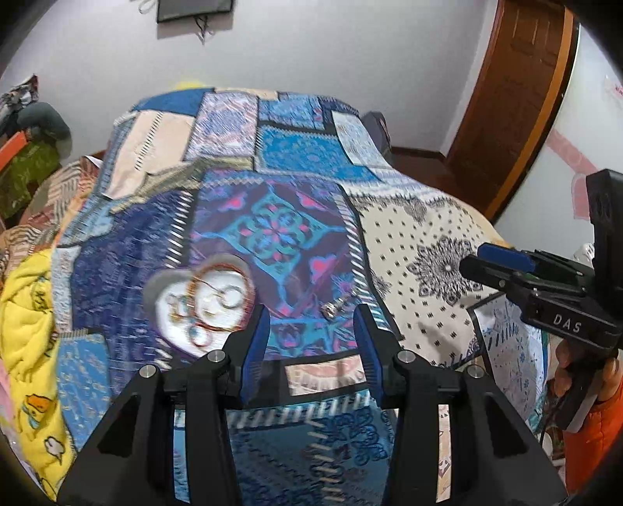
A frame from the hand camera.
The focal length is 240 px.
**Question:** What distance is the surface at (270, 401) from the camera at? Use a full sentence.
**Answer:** The estimated depth of the surface at (270, 401) from the camera is 5.9 in.

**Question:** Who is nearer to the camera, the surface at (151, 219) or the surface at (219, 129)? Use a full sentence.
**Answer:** Between the surface at (151, 219) and the surface at (219, 129), the one that comes first in depth is the surface at (151, 219).

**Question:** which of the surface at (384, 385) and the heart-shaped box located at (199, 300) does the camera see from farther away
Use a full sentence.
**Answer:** Between the surface at (384, 385) and the heart-shaped box located at (199, 300), the one lying at greater depth is the heart-shaped box located at (199, 300).

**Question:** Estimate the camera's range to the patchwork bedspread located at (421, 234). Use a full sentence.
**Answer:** From where the picture was taken, the patchwork bedspread located at (421, 234) is about 12.5 in away.

